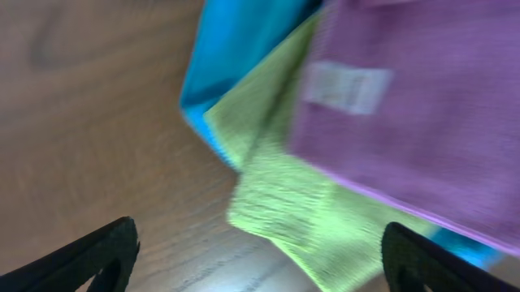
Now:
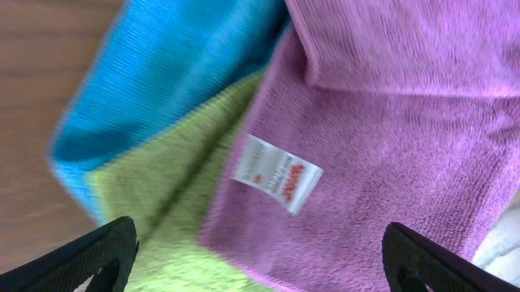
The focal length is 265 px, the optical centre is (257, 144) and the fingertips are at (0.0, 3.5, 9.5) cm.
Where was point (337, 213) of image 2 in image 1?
[415, 121]
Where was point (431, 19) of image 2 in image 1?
out of view
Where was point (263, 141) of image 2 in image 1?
[331, 65]
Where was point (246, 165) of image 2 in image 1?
[316, 88]
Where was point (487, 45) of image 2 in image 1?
out of view
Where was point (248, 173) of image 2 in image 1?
[319, 95]
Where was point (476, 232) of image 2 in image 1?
out of view
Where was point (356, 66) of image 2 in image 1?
out of view
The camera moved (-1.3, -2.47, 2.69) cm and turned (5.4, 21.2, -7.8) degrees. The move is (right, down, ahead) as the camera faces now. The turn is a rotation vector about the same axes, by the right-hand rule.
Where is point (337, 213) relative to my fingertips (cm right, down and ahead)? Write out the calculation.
In image 1: (415, 121)
Lens distortion: small
Without the rotation = (415, 121) rotated by (-5.4, -21.2, 7.8) degrees = (302, 160)
Disparity in y = 160 - 213 = -53 px
Pixels from centre = 160 - 144 = 16 px
Depth = (focal length * move down - pixels from centre * move ahead) / disparity = (265 * (-2.47) - 16 * 2.69) / (-53) = (-654.55 - 43.04) / (-53) = -697.59 / (-53) = 13.2 cm
Right of the camera = (x - centre x) * depth / focal length = (337 - 257) * 13.2 / 265 = 4.0 cm
Down from the camera = (y - centre y) * depth / focal length = (213 - 144) * 13.2 / 265 = 3.4 cm
Offset = (right, down, depth) - fingertips = (4.0, 3.4, 13.2) - (0.0, 3.5, 9.5) = (4.0, -0.1, 3.7) cm
Is that point where the fingertips would close? no
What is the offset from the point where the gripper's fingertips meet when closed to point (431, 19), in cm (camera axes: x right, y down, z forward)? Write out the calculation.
In image 1: out of view, so can't triangulate
Estimated depth ≈ 14.2 cm
Right of the camera ≈ 9.4 cm
Down from the camera ≈ -6.9 cm
Offset = (right, down, depth) - fingertips = (9.4, -6.9, 14.2) - (0.0, 3.5, 9.5) = (9.4, -10.4, 4.7) cm
Is that point where the fingertips would close? no
